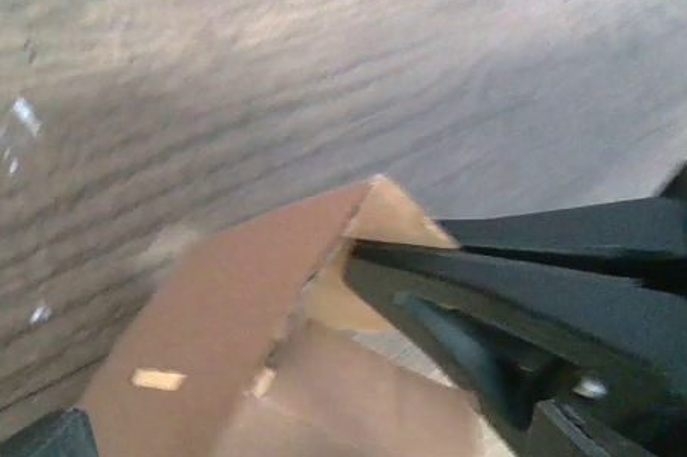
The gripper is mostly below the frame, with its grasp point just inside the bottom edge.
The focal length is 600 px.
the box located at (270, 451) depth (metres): 0.113
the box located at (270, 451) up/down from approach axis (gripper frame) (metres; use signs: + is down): 0.015
